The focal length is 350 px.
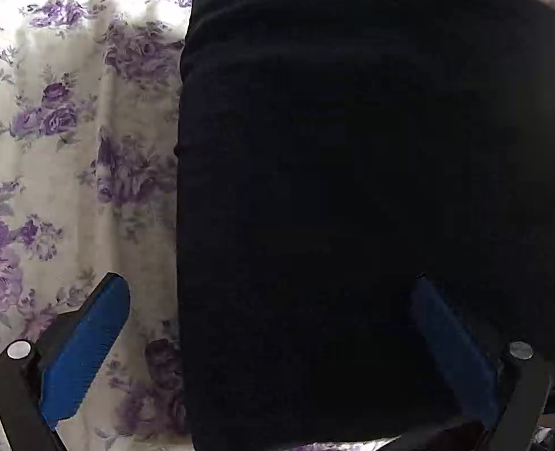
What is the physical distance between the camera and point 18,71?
14.8cm

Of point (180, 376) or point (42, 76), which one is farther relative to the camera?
point (42, 76)

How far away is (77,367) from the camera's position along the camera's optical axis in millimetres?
76

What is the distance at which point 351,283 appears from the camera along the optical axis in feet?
0.371

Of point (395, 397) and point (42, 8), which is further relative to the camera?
point (42, 8)

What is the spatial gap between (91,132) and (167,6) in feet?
0.465

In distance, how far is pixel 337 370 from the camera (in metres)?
0.107

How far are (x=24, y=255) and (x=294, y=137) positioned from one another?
0.122 metres

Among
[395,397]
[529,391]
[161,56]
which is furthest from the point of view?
[161,56]

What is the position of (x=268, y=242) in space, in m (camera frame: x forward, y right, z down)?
(0.116, -0.003, 0.006)

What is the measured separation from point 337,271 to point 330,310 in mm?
13

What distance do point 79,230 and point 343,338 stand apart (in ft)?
0.378

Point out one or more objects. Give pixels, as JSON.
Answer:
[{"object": "black pants", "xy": [385, 178]}]

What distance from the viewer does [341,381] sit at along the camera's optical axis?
106 millimetres

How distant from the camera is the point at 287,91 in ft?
0.411

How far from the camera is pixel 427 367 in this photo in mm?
106

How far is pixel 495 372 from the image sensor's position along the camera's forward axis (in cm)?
6.7

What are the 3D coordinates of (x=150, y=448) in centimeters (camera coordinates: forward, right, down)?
(10.8, -4.8, 8.8)
